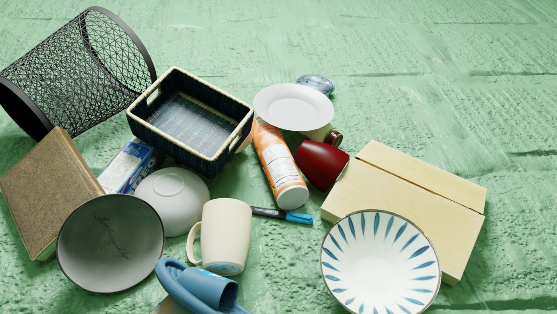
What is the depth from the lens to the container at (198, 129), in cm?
73.8
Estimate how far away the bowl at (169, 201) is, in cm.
70.6
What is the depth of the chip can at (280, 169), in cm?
79.3
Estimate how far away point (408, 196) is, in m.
0.694
